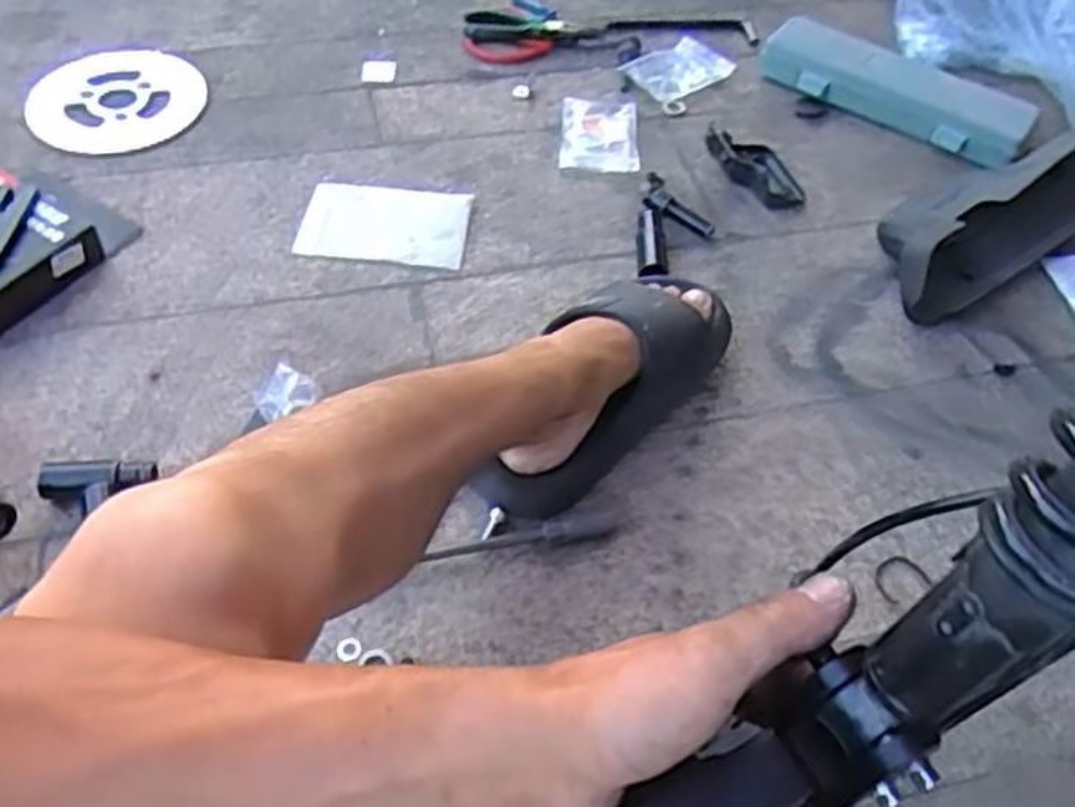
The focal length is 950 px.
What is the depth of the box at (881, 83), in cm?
102.9
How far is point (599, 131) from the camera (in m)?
0.99
